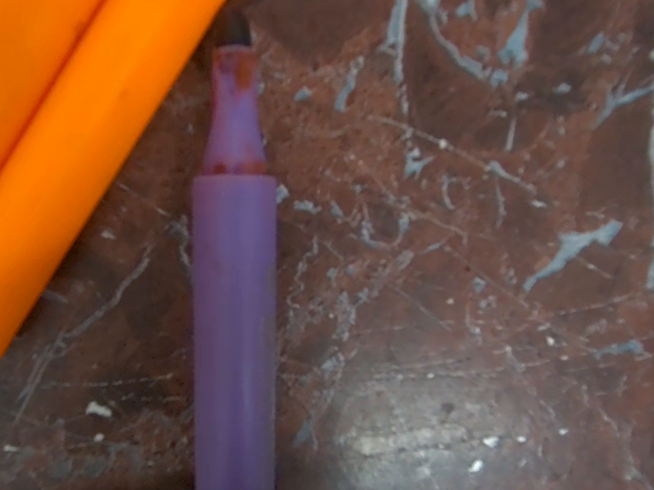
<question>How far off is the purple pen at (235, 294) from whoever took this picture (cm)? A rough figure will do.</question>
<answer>7 cm</answer>
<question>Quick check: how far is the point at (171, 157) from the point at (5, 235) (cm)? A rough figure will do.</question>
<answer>3 cm</answer>
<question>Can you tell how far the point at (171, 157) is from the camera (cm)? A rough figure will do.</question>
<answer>8 cm</answer>
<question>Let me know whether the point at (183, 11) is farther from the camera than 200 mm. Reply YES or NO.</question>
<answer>NO</answer>
